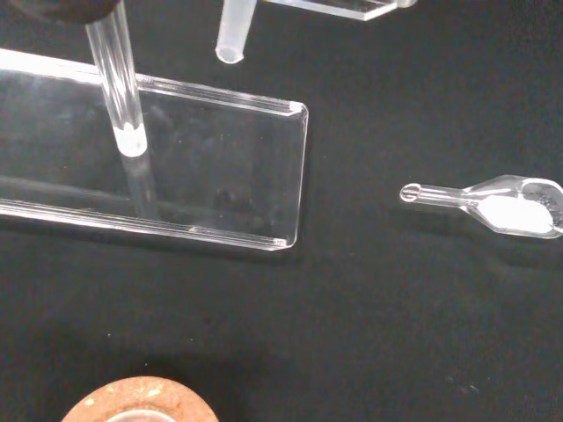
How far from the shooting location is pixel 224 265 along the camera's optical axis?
294 millimetres

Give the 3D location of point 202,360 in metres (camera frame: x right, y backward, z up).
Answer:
(-0.041, -0.275, -0.076)

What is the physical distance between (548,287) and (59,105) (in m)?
0.305

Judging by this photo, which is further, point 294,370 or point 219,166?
point 219,166

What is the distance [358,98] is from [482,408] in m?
0.196

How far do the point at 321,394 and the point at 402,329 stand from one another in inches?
2.28

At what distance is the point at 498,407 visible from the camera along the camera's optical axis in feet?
0.958

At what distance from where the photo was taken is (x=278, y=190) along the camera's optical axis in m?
0.315

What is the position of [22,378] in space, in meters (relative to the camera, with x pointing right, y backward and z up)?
(-0.125, -0.259, -0.080)

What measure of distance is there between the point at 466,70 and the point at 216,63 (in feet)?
0.557

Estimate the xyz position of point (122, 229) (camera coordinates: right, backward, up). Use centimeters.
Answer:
(-8.7, -29.2, -1.0)

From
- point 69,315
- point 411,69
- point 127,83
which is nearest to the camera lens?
point 127,83

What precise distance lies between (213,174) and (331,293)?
96 millimetres

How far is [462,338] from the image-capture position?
11.89 inches

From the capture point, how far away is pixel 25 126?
0.304 meters

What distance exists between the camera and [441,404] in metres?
0.287

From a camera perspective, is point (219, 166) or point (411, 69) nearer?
point (219, 166)

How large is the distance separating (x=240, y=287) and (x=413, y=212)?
0.114m

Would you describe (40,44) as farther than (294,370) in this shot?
Yes

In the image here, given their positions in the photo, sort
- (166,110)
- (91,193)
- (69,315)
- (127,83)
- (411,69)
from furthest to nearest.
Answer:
(411,69)
(166,110)
(91,193)
(69,315)
(127,83)

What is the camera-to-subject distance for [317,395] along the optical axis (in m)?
0.279

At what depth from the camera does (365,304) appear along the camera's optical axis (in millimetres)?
300

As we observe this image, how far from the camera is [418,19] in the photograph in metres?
0.379
